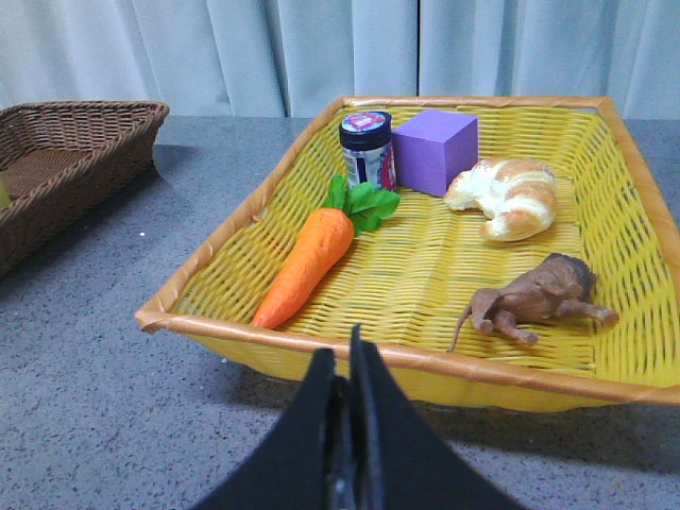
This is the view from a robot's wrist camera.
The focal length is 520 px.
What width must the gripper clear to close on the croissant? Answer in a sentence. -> The croissant is approximately 9.8cm in width.
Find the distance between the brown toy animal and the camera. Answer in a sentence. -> Relative to the camera, the brown toy animal sits at a depth of 33.2cm.
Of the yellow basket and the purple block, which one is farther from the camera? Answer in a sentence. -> Of the pair the purple block and the yellow basket, the one farther out is the purple block.
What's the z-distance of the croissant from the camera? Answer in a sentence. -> The camera is separated from the croissant by 43.2cm.
